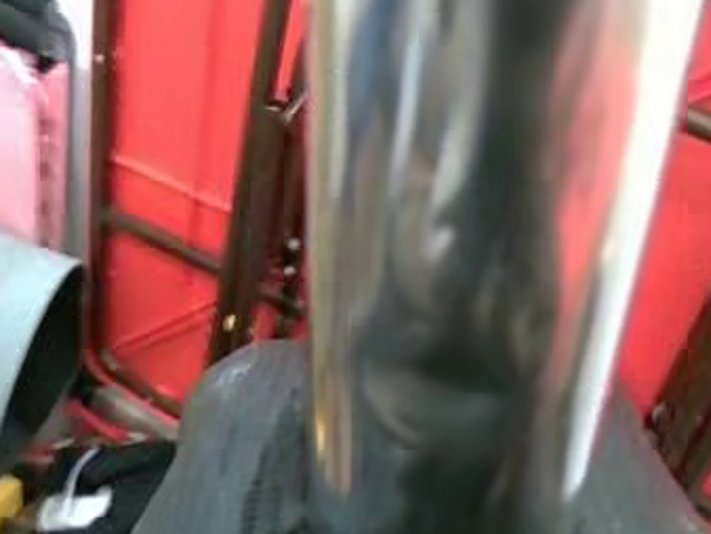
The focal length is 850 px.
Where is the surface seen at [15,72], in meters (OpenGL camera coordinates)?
(-0.372, 0.213, -0.909)

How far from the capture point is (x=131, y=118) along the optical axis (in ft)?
2.835

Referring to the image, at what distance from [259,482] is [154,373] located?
945 millimetres

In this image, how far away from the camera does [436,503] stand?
0.219 ft

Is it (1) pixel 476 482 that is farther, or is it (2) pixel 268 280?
(2) pixel 268 280

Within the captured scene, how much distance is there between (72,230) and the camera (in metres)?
1.039

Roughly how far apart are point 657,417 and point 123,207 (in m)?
0.566

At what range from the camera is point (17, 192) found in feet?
3.199

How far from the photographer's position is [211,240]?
2.853 ft

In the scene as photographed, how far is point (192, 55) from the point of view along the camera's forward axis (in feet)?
2.636

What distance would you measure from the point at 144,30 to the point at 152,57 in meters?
0.027

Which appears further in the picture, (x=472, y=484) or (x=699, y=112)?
(x=699, y=112)

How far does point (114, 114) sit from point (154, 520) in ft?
2.792

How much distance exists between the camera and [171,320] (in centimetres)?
93.7

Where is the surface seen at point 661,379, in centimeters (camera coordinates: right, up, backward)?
(23.4, -8.7, -68.2)

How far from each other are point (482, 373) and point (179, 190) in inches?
32.67

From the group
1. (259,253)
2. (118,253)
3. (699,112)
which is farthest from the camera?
(118,253)

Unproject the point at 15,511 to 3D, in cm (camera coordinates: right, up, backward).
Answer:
(-43.4, -31.3, -105.7)

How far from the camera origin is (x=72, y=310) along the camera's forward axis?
0.972m

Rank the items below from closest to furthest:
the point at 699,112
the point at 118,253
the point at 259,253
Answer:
1. the point at 699,112
2. the point at 259,253
3. the point at 118,253

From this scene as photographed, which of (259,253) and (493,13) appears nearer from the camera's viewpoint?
(493,13)

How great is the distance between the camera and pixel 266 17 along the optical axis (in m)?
0.678

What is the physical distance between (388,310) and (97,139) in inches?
34.41
